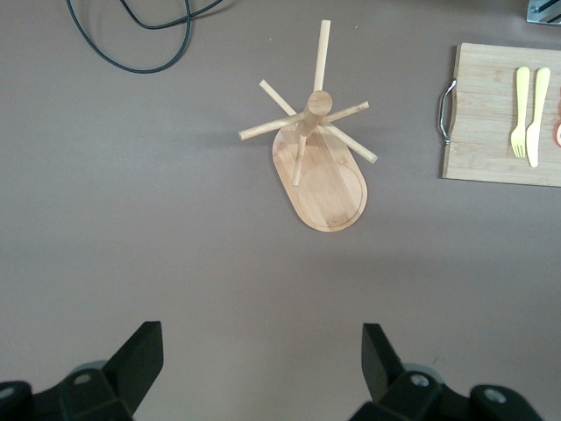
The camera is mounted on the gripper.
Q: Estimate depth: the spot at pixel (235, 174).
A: about 62.7 cm
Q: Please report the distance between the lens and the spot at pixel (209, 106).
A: about 61.3 cm
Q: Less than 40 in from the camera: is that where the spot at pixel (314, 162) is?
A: yes
